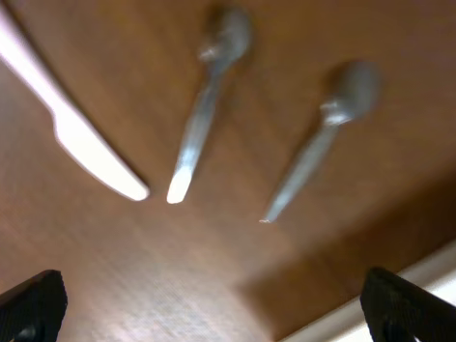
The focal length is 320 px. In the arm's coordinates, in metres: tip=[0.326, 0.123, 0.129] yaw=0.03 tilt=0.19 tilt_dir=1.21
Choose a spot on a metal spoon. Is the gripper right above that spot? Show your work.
Metal spoon: at (352, 101)
Where the gripper would land: (201, 167)
Error right in the image ≈ 0.105 m
Error up in the image ≈ 0.048 m
Image right, in the arm's axes = (cos(yaw), sin(yaw)) = (cos(0.03), sin(0.03)) = (1.000, 0.030)
Image up, in the arm's axes = (-sin(yaw), cos(yaw)) = (-0.030, 1.000)
Move = error right · image right + error up · image up = 0.105 · (1.000, 0.030) + 0.048 · (-0.030, 1.000) = (0.104, 0.051) m
Goal = tip + move = (0.326, 0.123) + (0.104, 0.051) = (0.430, 0.174) m
Length of the move = √(0.104² + 0.051²) = 0.116 m
Lined up (within 0.02 m)? 0.116 ≥ 0.02, so no
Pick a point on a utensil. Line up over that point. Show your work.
Utensil: at (72, 130)
Where the gripper would land: (201, 167)
Error right in the image ≈ -0.086 m
Error up in the image ≈ 0.028 m
Image right, in the arm's axes = (cos(yaw), sin(yaw)) = (cos(0.03), sin(0.03)) = (1.000, 0.030)
Image up, in the arm's axes = (-sin(yaw), cos(yaw)) = (-0.030, 1.000)
Move = error right · image right + error up · image up = -0.086 · (1.000, 0.030) + 0.028 · (-0.030, 1.000) = (-0.087, 0.025) m
Goal = tip + move = (0.326, 0.123) + (-0.087, 0.025) = (0.239, 0.148) m
Length of the move = √((-0.087)² + 0.025²) = 0.091 m
Lined up before moving (within 0.02 m)? 0.091 ≥ 0.02, so no
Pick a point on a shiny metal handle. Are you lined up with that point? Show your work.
Shiny metal handle: at (199, 124)
Where the gripper would land: (201, 167)
Error right in the image ≈ -0.001 m
Error up in the image ≈ 0.032 m
Image right, in the arm's axes = (cos(yaw), sin(yaw)) = (cos(0.03), sin(0.03)) = (1.000, 0.030)
Image up, in the arm's axes = (-sin(yaw), cos(yaw)) = (-0.030, 1.000)
Move = error right · image right + error up · image up = -0.001 · (1.000, 0.030) + 0.032 · (-0.030, 1.000) = (-0.002, 0.032) m
Goal = tip + move = (0.326, 0.123) + (-0.002, 0.032) = (0.324, 0.155) m
Length of the move = √((-0.002)² + 0.032²) = 0.032 m
Lined up (within 0.02 m)? 0.032 ≥ 0.02, so no
